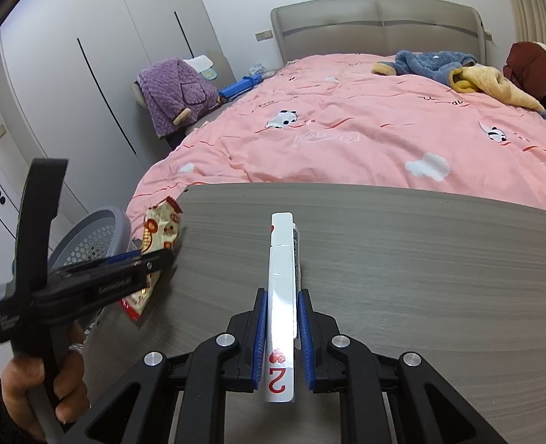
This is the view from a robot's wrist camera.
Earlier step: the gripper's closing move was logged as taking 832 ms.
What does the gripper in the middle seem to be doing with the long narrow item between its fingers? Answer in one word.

Grasping

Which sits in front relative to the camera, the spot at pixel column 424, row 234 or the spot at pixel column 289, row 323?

The spot at pixel column 289, row 323 is closer to the camera.

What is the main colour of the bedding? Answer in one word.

Pink

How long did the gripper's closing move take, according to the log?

The gripper's closing move took 832 ms.

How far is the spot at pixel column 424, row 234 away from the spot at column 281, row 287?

The distance is about 13 cm.

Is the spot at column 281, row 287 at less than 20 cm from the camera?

Yes.

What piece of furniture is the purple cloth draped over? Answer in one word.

Chair

